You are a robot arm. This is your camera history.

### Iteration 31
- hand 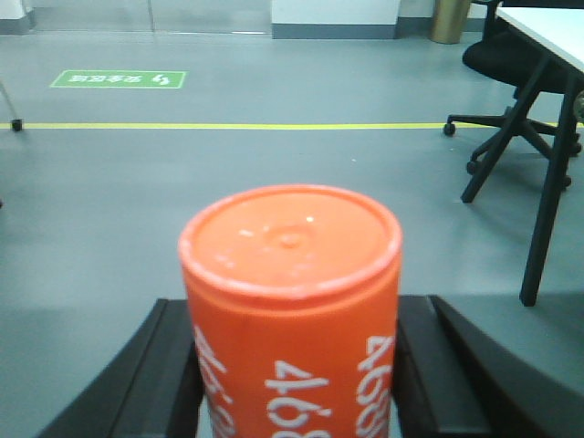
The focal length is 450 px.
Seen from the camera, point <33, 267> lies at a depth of 1.46 metres.
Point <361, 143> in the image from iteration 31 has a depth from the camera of 2.22 metres.

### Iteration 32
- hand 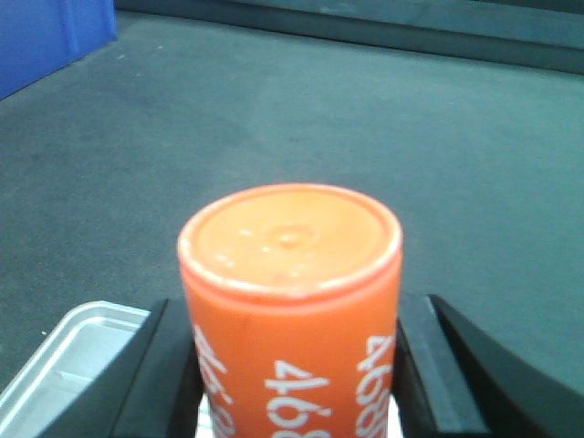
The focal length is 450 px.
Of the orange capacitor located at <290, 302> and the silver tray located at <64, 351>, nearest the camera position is the orange capacitor.
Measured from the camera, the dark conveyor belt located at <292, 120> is 0.53 metres away.
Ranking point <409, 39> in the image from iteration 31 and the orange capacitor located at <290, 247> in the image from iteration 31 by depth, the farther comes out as point <409, 39> in the image from iteration 31.
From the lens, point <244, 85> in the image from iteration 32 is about 0.60 metres away.
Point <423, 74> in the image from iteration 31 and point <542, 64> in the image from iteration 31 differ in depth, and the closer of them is point <542, 64> in the image from iteration 31.
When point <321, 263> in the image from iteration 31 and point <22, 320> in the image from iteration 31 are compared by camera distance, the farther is point <22, 320> in the image from iteration 31.
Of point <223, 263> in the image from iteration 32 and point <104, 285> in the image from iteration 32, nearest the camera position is point <223, 263> in the image from iteration 32.
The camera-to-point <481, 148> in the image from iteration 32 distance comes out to 0.51 metres.
